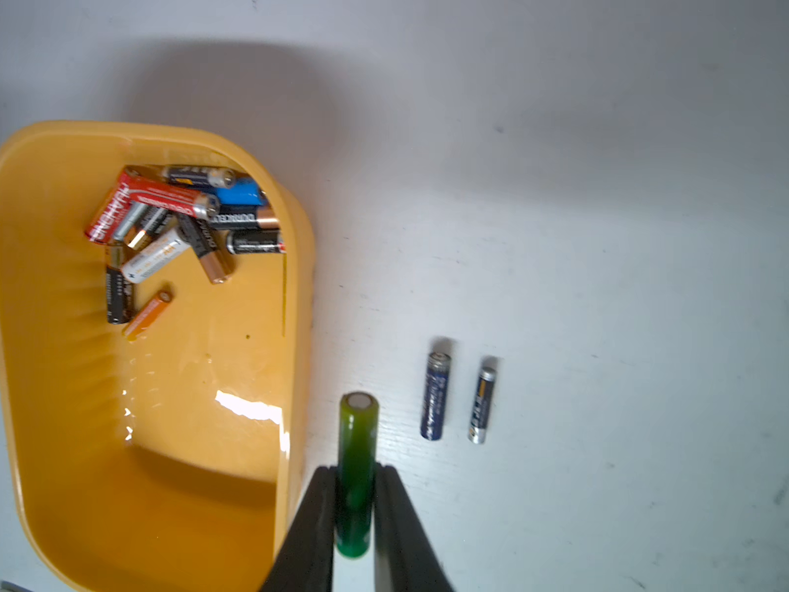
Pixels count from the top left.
Query: Estimate the camera's range to the dark blue battery at (440, 362).
Result: 0.187 meters
Query: Estimate the camera's range to the black battery at (486, 375).
Result: 0.187 meters
Query: Estimate the camera's range to the green battery at (358, 403).
Result: 0.081 meters
